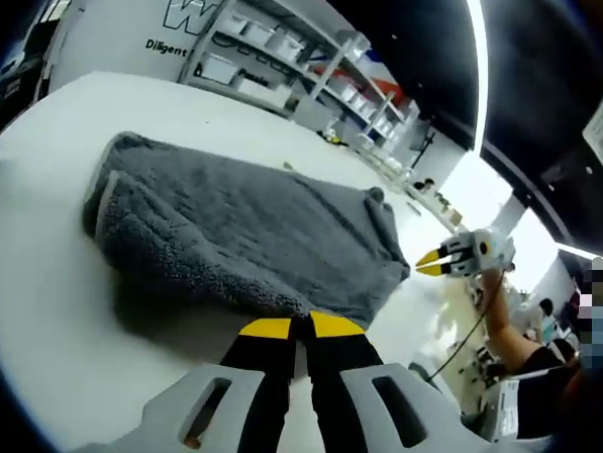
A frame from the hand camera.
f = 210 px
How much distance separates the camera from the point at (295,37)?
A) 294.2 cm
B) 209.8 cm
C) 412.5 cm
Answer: B
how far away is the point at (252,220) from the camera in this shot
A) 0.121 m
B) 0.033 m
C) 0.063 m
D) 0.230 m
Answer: D
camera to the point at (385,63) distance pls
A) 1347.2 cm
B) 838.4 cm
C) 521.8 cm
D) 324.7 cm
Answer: D
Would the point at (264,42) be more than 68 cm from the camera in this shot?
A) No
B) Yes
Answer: B
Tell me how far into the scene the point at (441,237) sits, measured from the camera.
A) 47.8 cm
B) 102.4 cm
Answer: B
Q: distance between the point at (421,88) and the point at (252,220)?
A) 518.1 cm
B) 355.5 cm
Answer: A
